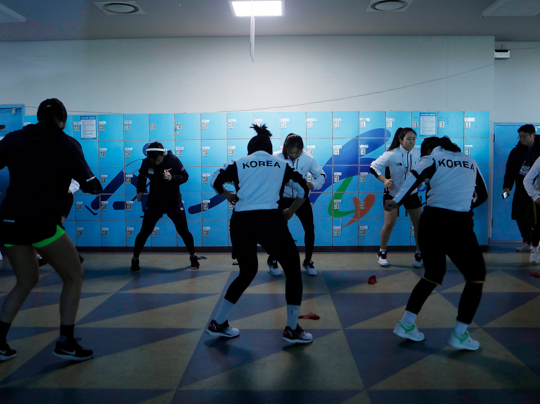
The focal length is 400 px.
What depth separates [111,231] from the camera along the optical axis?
6000mm

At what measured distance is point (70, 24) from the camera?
527 cm

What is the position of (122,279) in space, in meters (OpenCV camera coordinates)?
(-1.64, 0.85, 4.39)

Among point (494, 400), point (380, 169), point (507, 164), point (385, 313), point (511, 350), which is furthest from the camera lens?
point (507, 164)

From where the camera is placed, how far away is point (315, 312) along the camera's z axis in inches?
128

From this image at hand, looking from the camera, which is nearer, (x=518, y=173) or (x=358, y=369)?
(x=358, y=369)

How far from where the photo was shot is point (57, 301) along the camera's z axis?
11.6 ft

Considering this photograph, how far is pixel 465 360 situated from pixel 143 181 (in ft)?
12.8

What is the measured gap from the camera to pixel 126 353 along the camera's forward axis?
252 centimetres

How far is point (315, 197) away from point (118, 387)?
4183 mm

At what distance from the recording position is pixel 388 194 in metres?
4.82

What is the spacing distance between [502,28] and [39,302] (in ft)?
21.7

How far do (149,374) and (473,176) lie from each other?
2.34 metres

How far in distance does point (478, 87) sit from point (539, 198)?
2.50m

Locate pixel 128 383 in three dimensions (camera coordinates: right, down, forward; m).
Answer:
(-0.77, 0.98, 2.15)

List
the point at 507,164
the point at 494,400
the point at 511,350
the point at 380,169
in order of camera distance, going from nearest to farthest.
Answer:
1. the point at 494,400
2. the point at 511,350
3. the point at 380,169
4. the point at 507,164

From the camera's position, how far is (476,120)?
5840 millimetres

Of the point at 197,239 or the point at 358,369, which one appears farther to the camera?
the point at 197,239

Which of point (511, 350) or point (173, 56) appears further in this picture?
point (173, 56)

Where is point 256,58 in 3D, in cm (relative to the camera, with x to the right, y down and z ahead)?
(-20, -212, 588)

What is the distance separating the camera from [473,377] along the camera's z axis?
218 cm

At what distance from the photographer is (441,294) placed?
12.1 ft

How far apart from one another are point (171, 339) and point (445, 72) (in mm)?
5349
